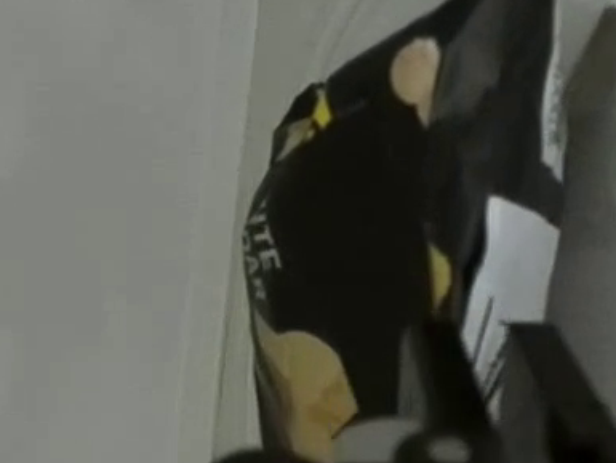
Operator: Work out how far pixel column 146, row 108 is from the camera's viewpoint. I need it in m.
Robot: Maybe 0.466 meters.
Operator: Depth reading at pixel column 600, row 366 (m)?
Robot: The camera is 0.240 meters from pixel column 600, row 366.
Operator: What's the depth of pixel column 482, row 157 in this frame (m)?
Robot: 0.199 meters from the camera.
